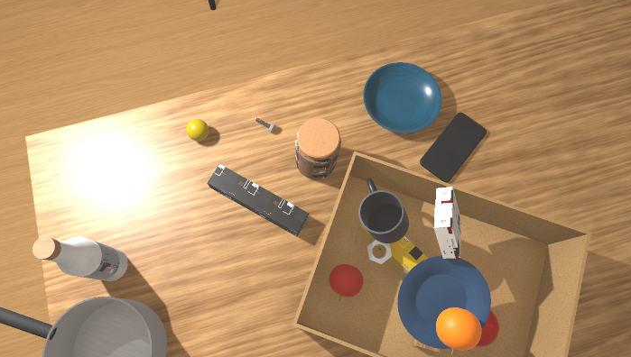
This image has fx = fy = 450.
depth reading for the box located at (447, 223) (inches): 26.6
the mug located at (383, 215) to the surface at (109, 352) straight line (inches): 21.0
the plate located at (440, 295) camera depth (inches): 29.2
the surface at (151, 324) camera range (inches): 28.2
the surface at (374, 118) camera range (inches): 34.8
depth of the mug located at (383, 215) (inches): 31.0
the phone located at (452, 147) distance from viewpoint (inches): 35.2
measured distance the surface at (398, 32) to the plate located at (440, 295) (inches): 61.2
